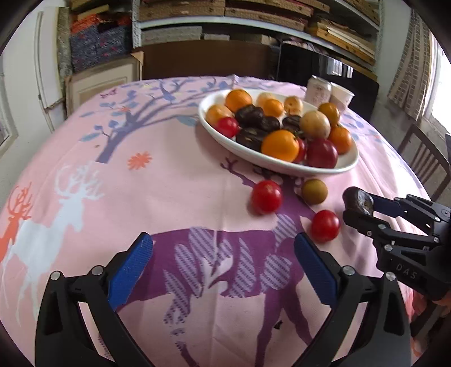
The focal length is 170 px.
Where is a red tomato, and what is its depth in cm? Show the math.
Pixel: (267, 192)
Edges: (266, 179), (266, 213)
Size in pixels = 213 - 179 = 34 px
Physical size ≈ 2.9 cm
Distance = focal length · physical size / size in pixels = 170 · 2.9 / 34 = 14.5 cm
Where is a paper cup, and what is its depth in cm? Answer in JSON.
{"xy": [340, 97], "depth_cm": 32.0}
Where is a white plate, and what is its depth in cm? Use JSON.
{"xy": [346, 161], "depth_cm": 20.1}
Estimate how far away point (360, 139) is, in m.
0.295
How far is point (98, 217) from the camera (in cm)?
13.7
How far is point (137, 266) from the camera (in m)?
0.087
